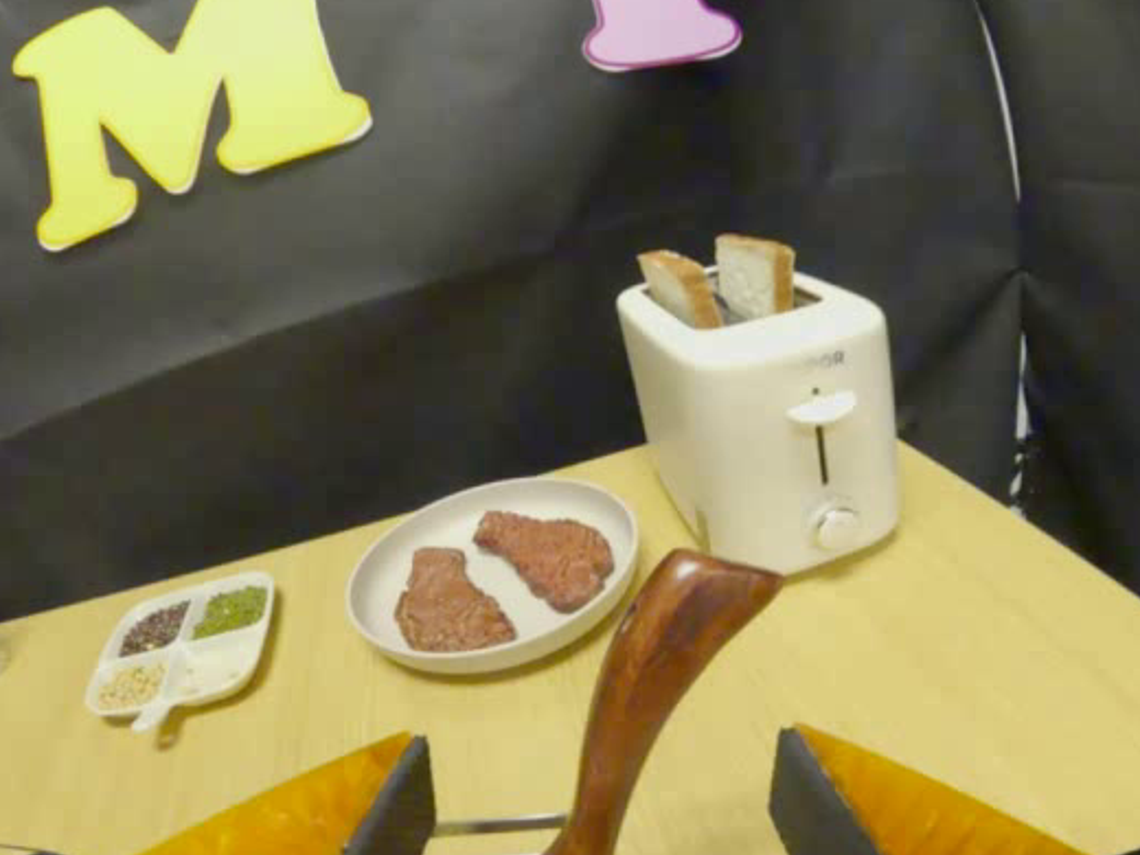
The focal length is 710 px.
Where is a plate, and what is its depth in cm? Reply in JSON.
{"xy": [590, 514], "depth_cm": 50.2}
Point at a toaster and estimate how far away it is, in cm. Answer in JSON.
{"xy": [770, 417], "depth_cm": 34.5}
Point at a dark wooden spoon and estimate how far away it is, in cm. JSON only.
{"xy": [623, 722], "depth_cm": 15.3}
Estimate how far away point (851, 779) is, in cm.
11.3
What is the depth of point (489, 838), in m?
0.280
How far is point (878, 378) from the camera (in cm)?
34.7
